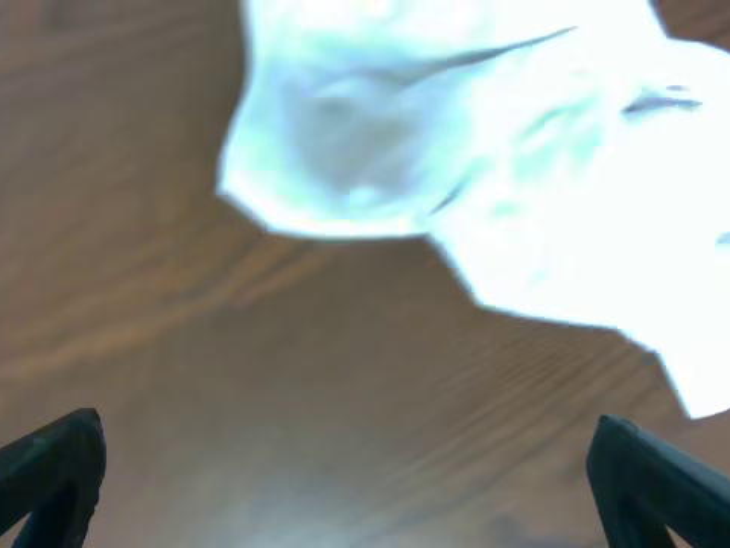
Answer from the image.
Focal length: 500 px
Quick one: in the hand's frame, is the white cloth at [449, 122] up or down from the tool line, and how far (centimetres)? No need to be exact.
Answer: up by 3
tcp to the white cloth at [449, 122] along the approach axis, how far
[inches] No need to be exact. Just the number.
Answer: 9
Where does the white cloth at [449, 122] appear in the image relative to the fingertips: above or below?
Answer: above
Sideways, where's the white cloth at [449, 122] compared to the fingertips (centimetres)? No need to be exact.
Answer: right by 6
